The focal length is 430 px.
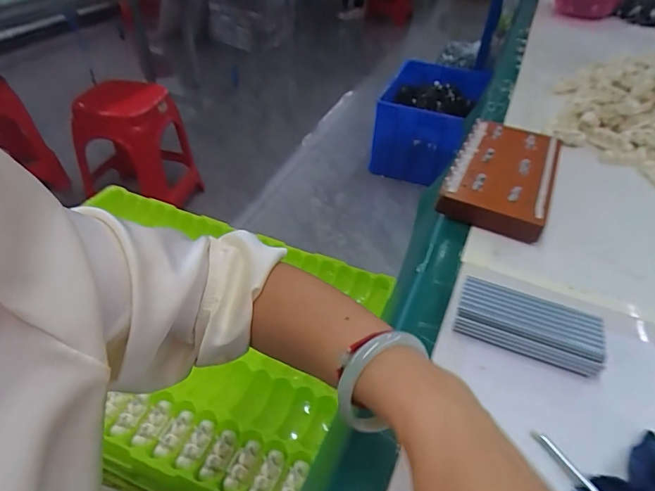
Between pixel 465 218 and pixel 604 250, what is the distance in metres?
0.154

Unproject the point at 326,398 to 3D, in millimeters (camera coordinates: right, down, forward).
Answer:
(-1, 193, 546)

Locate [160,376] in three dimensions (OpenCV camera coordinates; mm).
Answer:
(-126, 100, 329)

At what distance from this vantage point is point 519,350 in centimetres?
36.4

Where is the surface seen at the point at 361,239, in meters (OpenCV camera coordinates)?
(0.146, -0.026, 1.857)

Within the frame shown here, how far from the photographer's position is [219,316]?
0.989 feet

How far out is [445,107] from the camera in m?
2.290

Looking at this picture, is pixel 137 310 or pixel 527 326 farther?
pixel 527 326

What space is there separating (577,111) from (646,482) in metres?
0.594

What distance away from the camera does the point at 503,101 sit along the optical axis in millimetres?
793

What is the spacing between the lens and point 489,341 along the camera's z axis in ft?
1.219

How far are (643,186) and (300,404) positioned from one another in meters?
0.532

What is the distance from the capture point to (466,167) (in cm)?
52.9

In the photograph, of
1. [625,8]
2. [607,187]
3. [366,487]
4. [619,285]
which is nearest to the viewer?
[366,487]

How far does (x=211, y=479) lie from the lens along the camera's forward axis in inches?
18.74

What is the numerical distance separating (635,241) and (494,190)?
16.8 cm

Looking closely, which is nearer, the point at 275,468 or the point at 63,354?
the point at 63,354

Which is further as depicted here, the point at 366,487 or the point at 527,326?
the point at 527,326

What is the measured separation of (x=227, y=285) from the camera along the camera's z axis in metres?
0.304

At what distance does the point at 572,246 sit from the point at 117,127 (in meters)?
1.458

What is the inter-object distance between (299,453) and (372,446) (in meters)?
0.218

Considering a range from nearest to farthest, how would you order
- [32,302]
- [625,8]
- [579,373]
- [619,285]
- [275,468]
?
[32,302]
[579,373]
[619,285]
[275,468]
[625,8]

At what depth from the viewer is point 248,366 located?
0.574 m
